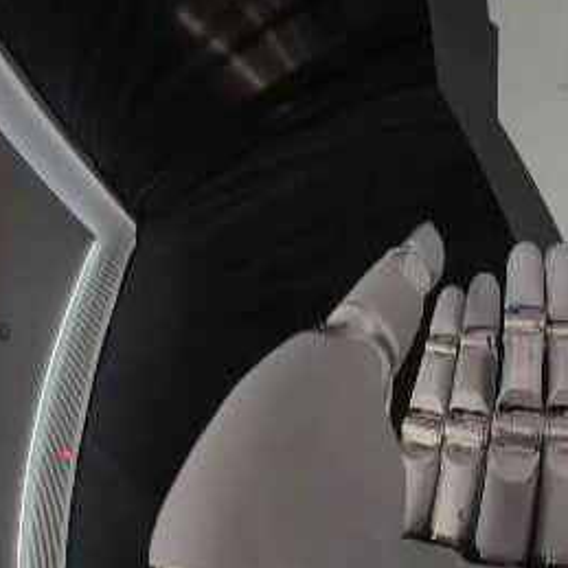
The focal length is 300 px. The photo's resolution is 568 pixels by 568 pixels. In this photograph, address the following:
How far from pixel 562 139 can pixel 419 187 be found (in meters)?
0.84

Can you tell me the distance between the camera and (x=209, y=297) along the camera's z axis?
1222 mm

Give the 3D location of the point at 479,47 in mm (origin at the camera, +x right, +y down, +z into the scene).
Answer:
(241, -283, 314)

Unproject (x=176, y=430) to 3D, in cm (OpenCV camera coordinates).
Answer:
(-40.5, 39.7, 99.8)

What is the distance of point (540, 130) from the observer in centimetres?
20.4

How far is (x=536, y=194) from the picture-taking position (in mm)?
245

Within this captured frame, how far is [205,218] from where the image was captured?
60.69 inches

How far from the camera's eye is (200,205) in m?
1.63

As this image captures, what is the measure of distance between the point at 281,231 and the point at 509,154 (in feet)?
3.06

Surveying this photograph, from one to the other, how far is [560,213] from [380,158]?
995 millimetres

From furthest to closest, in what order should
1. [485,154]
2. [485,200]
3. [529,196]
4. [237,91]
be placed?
[237,91], [485,200], [485,154], [529,196]

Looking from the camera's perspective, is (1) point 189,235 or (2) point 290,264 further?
(1) point 189,235

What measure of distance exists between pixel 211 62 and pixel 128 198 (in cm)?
90.0

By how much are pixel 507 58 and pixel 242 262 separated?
1063mm

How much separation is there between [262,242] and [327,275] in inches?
13.94

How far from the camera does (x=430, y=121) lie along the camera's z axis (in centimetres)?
111.0

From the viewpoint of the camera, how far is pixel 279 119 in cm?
155.2

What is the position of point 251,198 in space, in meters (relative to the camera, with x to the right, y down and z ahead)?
(-0.159, -0.319, 1.406)

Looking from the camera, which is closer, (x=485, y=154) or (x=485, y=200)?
(x=485, y=154)

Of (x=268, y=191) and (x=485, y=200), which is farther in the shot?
(x=268, y=191)

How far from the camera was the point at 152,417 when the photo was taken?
1.09 metres

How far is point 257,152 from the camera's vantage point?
1595 mm

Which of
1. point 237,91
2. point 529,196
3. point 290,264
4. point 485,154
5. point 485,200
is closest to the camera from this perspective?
point 529,196
